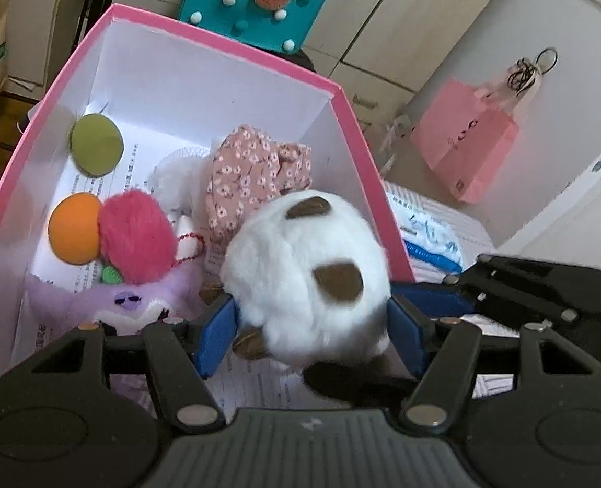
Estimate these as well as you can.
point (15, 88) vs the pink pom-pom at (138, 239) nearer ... pink pom-pom at (138, 239)
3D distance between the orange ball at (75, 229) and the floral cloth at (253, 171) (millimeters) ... 115
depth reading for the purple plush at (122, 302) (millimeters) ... 191
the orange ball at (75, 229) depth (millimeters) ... 201
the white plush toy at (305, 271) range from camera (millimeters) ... 140
